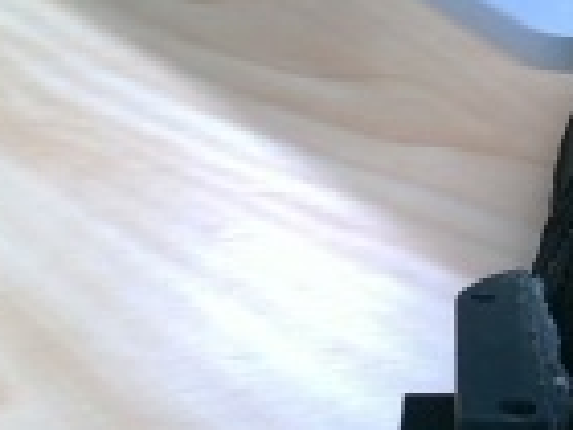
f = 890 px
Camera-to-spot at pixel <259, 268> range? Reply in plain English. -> The estimated depth of the spot at pixel <259, 268> from the camera is 0.216 meters.
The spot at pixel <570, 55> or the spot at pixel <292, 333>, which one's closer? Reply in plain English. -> Of the spot at pixel <292, 333> and the spot at pixel <570, 55>, the shallower in depth is the spot at pixel <292, 333>.
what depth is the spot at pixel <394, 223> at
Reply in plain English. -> Relative to the camera, the spot at pixel <394, 223> sits at a depth of 0.222 meters.
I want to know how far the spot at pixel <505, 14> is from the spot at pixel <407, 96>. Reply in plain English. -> The segment joining the spot at pixel <505, 14> and the spot at pixel <407, 96> has a length of 0.038 meters.
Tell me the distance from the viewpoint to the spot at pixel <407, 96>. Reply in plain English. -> Seen from the camera, the spot at pixel <407, 96> lies at a depth of 0.249 meters.
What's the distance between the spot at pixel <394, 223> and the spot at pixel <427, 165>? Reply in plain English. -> Measured in 3D, the distance from the spot at pixel <394, 223> to the spot at pixel <427, 165> is 0.021 meters.
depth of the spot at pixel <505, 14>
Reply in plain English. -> The depth of the spot at pixel <505, 14> is 0.254 meters.
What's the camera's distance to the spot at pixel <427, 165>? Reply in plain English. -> The spot at pixel <427, 165> lies at roughly 0.233 meters from the camera.
